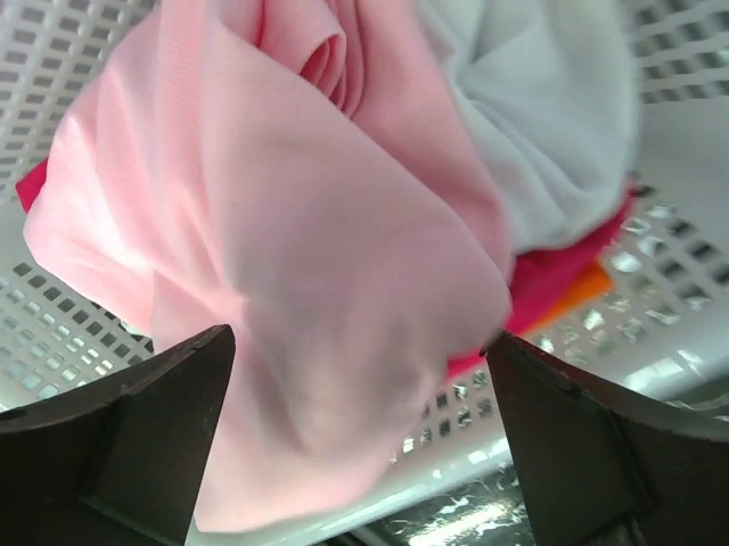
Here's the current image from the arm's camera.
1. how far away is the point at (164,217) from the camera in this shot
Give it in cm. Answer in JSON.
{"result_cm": 14.8}
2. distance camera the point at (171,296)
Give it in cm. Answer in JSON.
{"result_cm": 16.2}
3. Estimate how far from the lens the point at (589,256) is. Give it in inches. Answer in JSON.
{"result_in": 6.1}
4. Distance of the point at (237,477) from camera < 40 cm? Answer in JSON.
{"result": true}
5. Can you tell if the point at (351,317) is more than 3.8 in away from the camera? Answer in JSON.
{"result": true}
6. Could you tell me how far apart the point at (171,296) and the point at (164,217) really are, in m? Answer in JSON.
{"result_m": 0.031}
